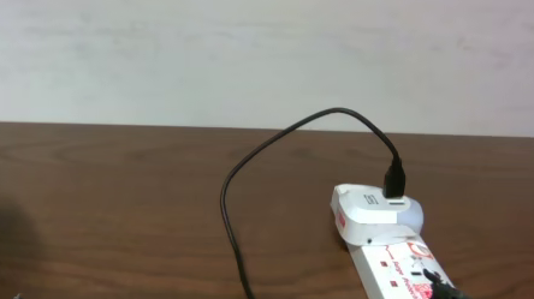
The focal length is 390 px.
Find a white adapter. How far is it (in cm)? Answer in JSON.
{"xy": [379, 221], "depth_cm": 32.9}
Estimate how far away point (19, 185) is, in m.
0.46
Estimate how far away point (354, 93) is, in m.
0.57
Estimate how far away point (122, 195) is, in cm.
44.1
